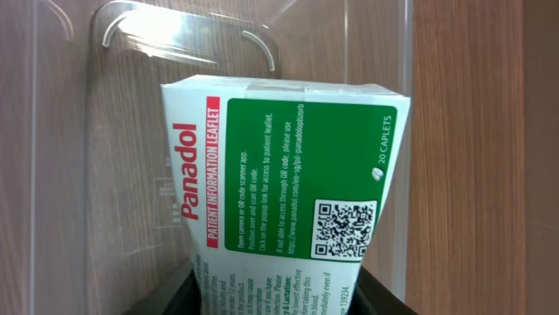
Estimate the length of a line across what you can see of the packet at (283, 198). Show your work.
Actual span ≈ 4.6 cm
Edges: (177, 193), (383, 204)
Span in the image = √((383 − 177)² + (204 − 193)²) = 206 px
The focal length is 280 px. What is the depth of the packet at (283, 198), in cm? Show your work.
Depth = focal length × actual span ÷ span in the image = 280 × 4.6 ÷ 206 = 6.3 cm
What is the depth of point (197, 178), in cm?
6.2
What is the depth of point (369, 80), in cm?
23.1
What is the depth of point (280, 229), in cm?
6.2
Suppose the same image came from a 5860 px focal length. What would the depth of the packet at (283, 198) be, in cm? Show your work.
Depth = focal length × actual span ÷ span in the image = 5860 × 4.6 ÷ 206 = 130.9 cm
